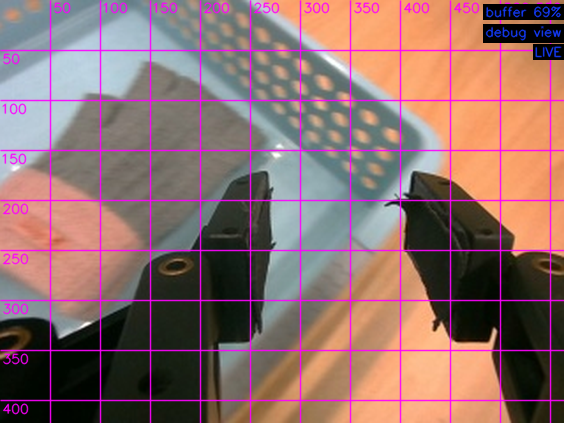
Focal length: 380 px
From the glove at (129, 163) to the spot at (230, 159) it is 2.4 inches.
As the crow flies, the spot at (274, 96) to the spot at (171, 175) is 3.2 inches.
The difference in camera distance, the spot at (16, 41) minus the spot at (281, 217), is 1.8 inches.
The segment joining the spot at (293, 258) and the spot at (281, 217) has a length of 1.1 inches.
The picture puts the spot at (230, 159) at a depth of 9.9 inches.
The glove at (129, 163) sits 9.6 inches from the camera.
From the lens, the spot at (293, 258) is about 9.1 inches away.
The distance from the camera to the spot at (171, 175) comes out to 9.7 inches.
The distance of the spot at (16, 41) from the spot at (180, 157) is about 6.2 inches.
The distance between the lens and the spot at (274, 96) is 9.7 inches.
